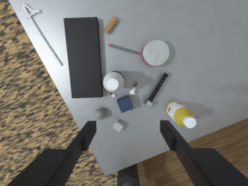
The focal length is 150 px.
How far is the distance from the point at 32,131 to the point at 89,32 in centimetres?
131.2

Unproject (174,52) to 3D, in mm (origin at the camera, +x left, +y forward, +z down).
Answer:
(-168, 484, -136)

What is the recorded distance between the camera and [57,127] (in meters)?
1.36

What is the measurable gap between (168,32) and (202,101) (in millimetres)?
267

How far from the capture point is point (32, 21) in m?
0.46

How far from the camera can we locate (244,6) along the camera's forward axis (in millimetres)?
459

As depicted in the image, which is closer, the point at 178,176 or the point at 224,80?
the point at 224,80

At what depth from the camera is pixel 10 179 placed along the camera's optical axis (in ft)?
4.80

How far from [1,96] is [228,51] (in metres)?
1.67

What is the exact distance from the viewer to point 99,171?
4.772 ft

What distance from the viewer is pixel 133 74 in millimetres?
498

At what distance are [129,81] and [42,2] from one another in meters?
0.37

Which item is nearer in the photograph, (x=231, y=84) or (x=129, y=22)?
(x=129, y=22)

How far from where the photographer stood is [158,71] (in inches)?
19.54

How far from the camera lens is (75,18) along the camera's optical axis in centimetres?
44.1

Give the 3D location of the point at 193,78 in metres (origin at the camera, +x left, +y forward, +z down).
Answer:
(-0.239, 0.501, -0.051)
